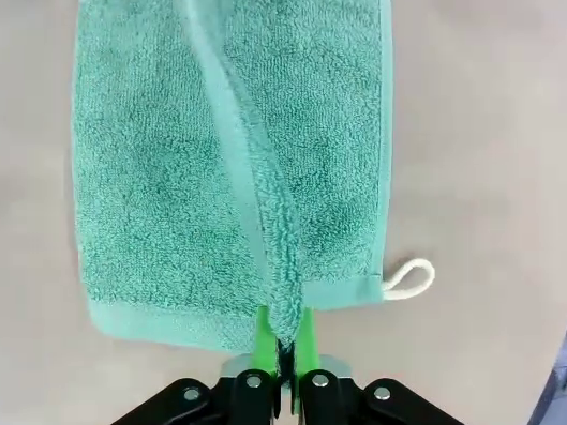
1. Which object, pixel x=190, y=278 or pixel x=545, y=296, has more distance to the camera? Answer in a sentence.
Pixel x=545, y=296 is the farther one.
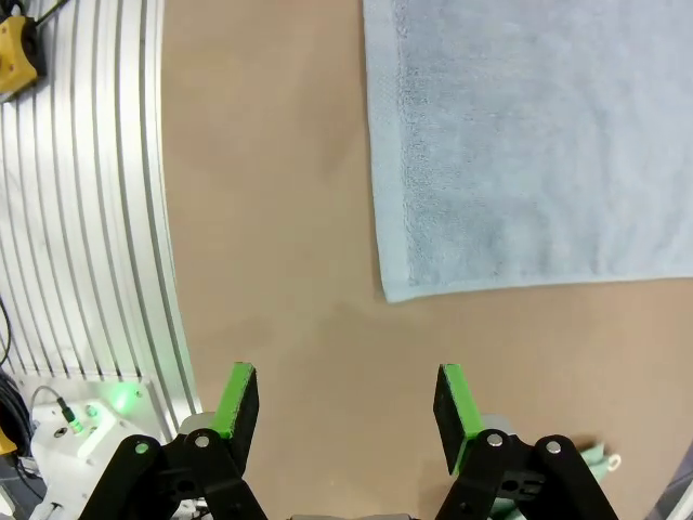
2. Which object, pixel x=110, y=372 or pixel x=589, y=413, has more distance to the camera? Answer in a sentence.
Pixel x=110, y=372 is the farther one.
